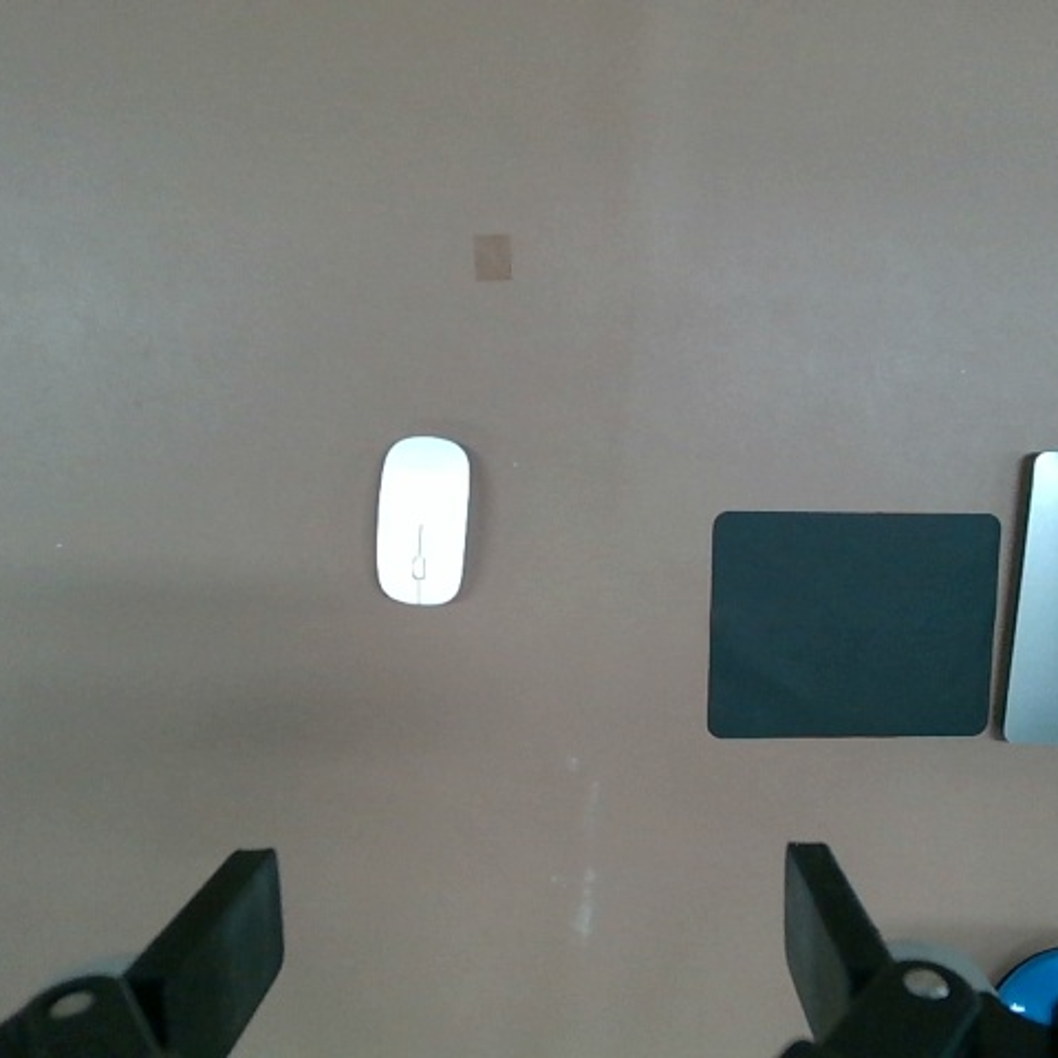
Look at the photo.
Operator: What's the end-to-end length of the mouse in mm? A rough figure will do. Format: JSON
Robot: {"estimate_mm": 113}
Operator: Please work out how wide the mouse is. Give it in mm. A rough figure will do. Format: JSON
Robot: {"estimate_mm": 59}
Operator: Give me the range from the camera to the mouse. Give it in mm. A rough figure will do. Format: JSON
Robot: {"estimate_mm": 569}
